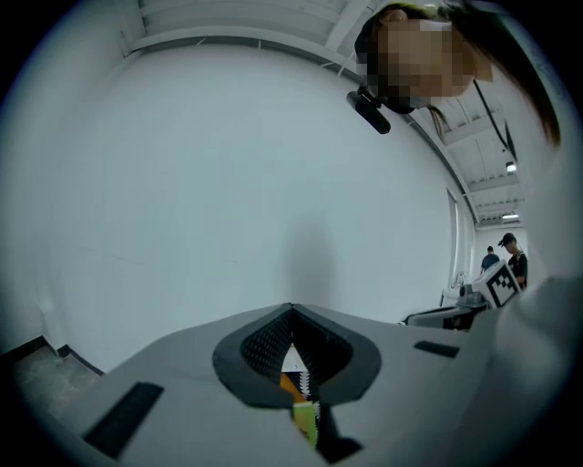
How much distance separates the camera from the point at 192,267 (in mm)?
451

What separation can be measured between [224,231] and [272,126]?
547mm

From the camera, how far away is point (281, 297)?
20.96 inches

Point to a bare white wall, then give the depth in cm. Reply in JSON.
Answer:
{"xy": [229, 183], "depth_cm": 50.4}

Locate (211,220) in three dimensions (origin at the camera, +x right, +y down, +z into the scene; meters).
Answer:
(-0.296, -0.056, 0.480)

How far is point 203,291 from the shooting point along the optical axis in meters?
0.46

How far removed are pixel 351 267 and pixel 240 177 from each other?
649 mm

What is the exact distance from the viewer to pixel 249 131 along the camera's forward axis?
535mm

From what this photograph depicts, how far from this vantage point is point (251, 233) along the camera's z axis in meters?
0.52

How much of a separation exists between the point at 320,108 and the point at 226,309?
1.17m

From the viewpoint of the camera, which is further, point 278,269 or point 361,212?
point 361,212

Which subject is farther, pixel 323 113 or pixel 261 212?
pixel 323 113

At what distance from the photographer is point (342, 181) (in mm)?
650

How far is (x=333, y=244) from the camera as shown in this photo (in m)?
0.61

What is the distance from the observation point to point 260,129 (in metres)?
0.55

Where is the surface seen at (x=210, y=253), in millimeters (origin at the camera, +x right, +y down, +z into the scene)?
(-296, 68, 473)

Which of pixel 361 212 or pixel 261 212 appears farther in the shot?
pixel 361 212

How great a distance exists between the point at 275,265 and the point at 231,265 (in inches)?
6.63
